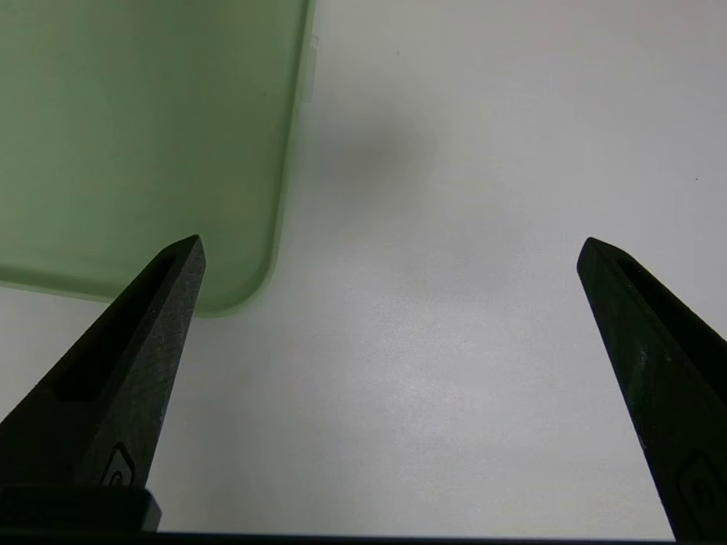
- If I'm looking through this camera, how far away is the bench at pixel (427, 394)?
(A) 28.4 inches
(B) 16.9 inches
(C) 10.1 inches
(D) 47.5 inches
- C
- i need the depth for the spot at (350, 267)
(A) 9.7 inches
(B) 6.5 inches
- A
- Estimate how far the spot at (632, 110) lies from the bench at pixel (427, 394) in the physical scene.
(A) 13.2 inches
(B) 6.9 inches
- B
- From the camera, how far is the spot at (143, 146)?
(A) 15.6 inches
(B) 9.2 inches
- B
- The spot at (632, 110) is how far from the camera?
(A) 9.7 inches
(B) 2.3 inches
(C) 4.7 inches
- A
